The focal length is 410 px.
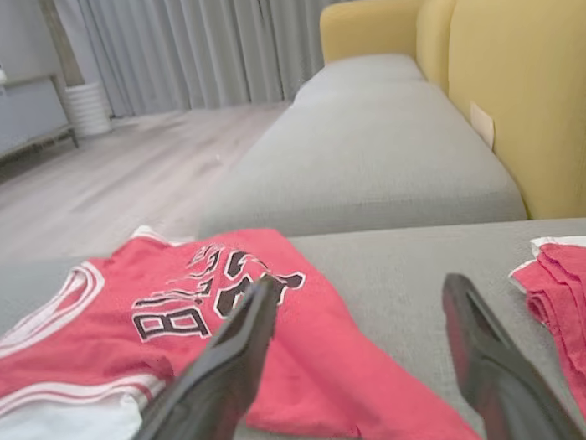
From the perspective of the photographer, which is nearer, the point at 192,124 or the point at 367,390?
the point at 367,390

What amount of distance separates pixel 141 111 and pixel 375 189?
3.930m

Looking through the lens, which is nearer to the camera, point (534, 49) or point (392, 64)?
point (534, 49)

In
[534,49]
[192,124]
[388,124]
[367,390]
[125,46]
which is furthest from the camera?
[125,46]

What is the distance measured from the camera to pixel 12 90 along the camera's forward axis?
8.730 feet

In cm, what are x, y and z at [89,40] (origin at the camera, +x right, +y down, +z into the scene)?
(-171.7, -151.9, 389.9)

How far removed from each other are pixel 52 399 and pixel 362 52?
2846 mm

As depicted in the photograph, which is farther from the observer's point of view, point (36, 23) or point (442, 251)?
point (36, 23)

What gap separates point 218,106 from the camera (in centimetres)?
399.6

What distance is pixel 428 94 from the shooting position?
4.173ft

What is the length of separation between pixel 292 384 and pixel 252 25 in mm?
3829

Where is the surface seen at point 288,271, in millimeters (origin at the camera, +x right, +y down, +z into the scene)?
(-4, 47, 376)

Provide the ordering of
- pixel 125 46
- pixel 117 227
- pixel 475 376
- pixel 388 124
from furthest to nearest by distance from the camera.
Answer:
pixel 125 46 > pixel 117 227 > pixel 388 124 > pixel 475 376

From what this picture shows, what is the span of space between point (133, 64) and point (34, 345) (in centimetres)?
408.5

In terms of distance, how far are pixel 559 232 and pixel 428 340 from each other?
0.803ft

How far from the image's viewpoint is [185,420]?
2.76 inches

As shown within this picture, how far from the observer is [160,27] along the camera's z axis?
380.2cm

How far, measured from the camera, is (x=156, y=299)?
36.3cm

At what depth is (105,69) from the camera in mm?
4035

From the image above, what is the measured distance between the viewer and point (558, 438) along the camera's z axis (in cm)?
5.6

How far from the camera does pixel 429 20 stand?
1.898 metres

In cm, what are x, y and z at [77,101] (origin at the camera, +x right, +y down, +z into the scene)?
(-155.1, -85.0, 331.5)

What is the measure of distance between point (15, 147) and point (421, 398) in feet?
9.845
